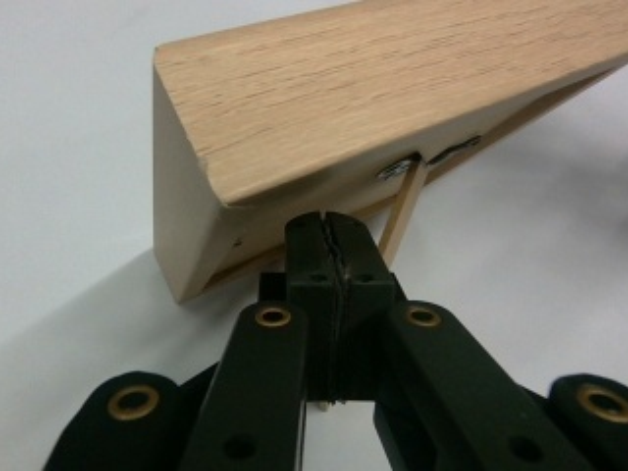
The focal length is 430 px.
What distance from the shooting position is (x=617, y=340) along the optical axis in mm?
188

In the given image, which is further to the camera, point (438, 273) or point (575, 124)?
point (575, 124)

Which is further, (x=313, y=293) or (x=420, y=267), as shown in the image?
(x=420, y=267)

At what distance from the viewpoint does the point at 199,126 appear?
0.224 ft

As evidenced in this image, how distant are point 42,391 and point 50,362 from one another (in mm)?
10

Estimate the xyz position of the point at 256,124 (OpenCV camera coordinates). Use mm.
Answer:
(-10, -19, 71)

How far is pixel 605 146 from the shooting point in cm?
26.7

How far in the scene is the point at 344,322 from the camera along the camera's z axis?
73mm

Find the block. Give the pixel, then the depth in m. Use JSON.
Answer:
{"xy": [375, 89], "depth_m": 0.073}

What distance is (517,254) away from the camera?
0.207 m

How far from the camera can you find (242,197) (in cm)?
6.5

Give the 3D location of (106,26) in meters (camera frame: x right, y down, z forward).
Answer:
(-0.138, -0.140, 0.274)

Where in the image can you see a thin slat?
[401, 210]

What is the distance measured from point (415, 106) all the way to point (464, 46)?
0.064 feet

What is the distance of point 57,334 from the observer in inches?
6.00

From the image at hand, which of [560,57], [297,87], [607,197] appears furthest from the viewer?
[607,197]

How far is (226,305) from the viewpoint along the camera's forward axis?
170 mm

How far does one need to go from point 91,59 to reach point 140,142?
83mm
